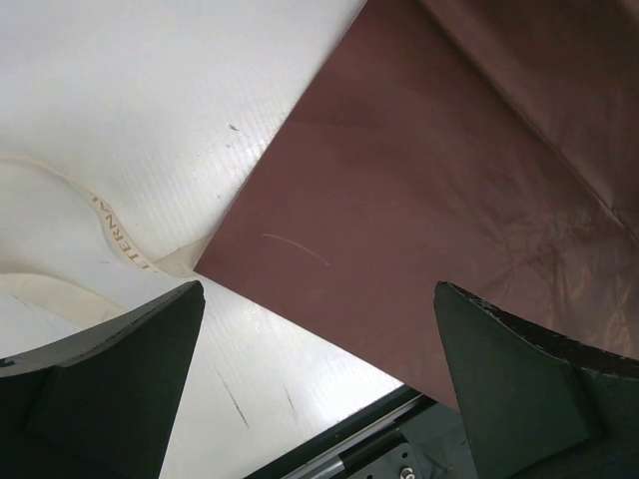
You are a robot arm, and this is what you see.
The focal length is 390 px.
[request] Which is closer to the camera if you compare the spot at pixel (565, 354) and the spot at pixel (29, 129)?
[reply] spot at pixel (565, 354)
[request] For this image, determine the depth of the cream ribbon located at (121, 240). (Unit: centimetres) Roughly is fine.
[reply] 27
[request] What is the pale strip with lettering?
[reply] a cream ribbon
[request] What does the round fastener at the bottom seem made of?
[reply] It seems to be made of metal.
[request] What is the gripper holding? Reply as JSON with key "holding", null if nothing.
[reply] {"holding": null}
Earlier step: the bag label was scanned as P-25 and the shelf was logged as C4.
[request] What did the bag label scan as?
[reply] The bag label scanned as P-25.
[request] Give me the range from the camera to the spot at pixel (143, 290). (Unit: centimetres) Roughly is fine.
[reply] 28
